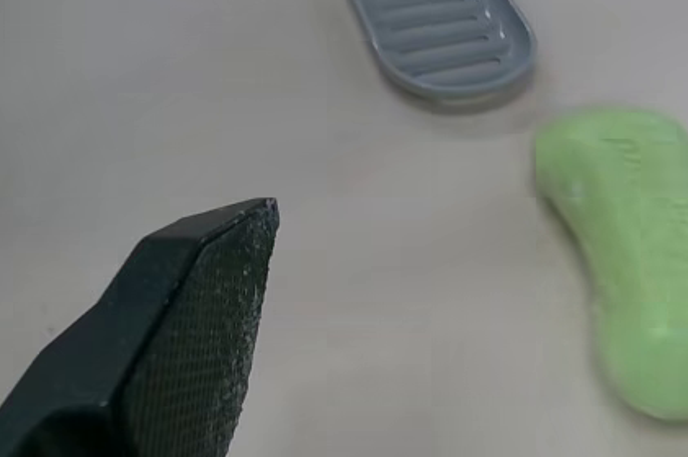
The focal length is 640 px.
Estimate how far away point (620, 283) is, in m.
0.15
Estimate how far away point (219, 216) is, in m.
0.09
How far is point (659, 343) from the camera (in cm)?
13.5
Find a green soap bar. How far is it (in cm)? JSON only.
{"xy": [644, 260], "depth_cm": 14.9}
